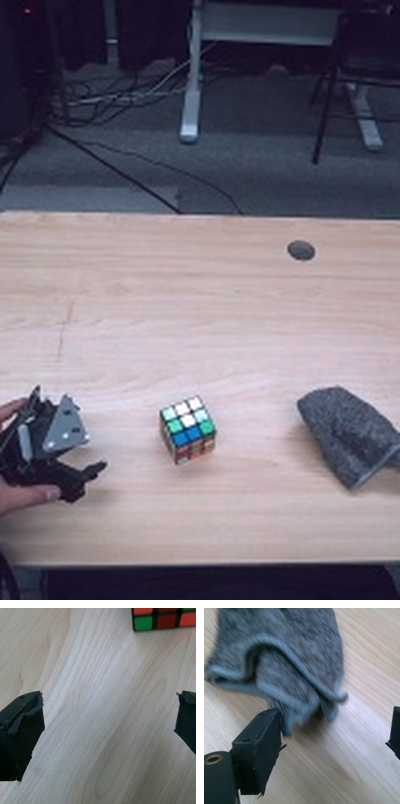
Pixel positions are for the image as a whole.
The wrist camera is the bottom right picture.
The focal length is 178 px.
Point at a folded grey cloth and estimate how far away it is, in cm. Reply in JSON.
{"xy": [280, 661], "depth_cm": 12.3}
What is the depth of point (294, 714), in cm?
9.6
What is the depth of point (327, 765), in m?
0.13
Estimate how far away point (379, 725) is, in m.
0.16
